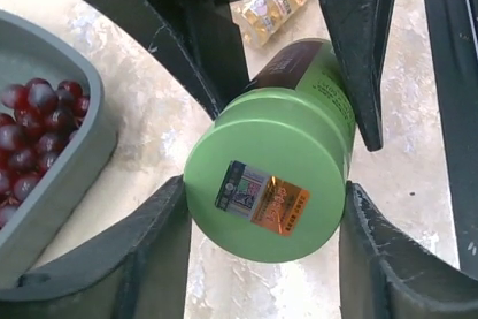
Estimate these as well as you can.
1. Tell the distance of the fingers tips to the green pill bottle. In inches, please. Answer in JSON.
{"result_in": 0.8}
